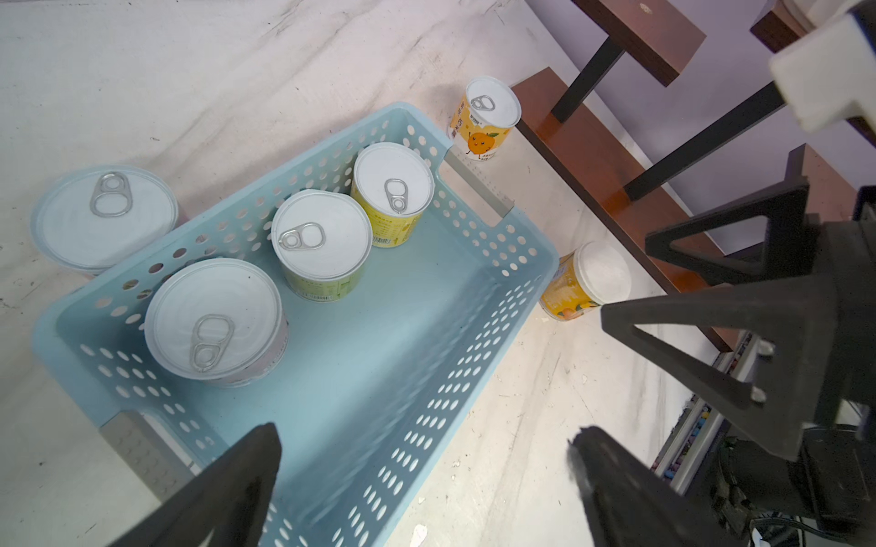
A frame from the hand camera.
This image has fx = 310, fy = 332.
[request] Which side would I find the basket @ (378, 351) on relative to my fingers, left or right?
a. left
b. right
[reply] a
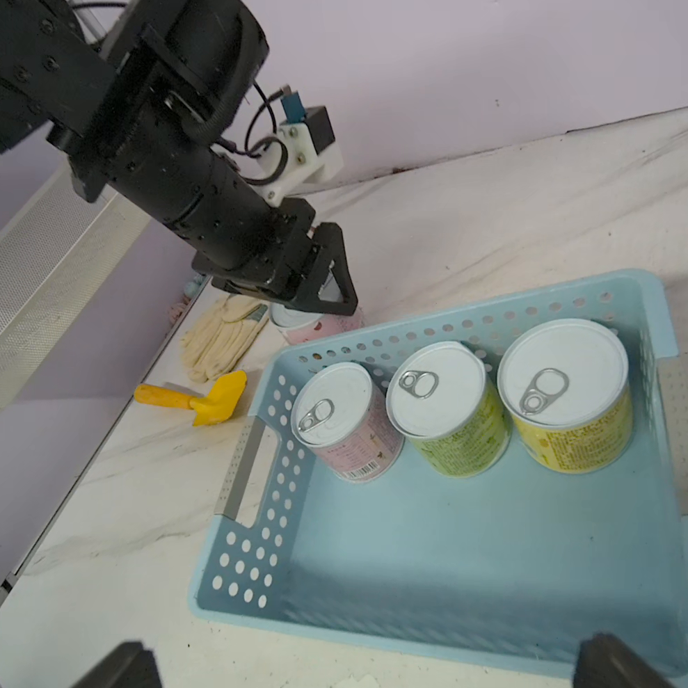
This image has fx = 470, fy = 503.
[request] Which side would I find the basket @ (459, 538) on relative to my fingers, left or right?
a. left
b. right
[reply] b
